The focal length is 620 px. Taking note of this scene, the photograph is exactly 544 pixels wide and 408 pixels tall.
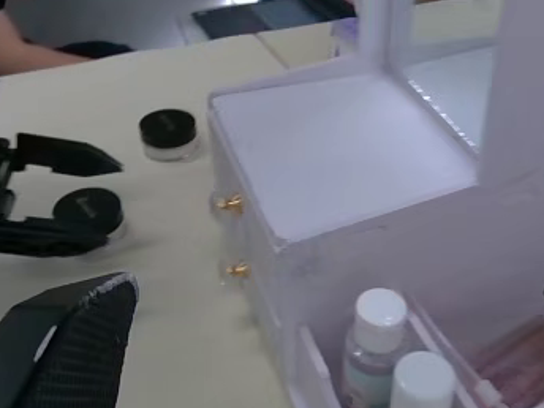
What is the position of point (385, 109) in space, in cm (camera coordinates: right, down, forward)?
(7.1, -5.8, 38.9)

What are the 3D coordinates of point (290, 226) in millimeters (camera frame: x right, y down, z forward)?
(9, 12, 305)

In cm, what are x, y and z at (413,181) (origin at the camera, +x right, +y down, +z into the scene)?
(7.4, -1.2, 32.6)

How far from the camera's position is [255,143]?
0.367 metres

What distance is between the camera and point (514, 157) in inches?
12.30

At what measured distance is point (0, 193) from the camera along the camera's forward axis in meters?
0.406

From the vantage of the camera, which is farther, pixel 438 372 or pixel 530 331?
pixel 530 331

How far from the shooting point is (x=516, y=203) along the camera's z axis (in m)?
0.334

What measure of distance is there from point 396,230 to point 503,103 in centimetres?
8.0

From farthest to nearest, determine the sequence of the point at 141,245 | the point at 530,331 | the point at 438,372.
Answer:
the point at 141,245 → the point at 530,331 → the point at 438,372

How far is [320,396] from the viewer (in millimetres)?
311

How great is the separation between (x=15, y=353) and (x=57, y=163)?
0.415 meters

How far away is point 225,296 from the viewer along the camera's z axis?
43.6 cm

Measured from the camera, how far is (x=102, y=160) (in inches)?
18.39

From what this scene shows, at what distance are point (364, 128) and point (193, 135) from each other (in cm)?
24.0

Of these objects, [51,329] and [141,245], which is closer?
[51,329]

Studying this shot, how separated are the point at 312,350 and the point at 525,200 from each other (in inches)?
5.61

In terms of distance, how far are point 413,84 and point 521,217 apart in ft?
0.356

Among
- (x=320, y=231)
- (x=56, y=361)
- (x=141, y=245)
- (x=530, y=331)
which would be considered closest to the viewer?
(x=56, y=361)

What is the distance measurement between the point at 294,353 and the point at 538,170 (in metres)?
0.164

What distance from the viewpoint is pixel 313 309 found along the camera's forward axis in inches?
13.03

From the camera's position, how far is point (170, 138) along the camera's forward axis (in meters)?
0.568

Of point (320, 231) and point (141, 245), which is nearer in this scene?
point (320, 231)
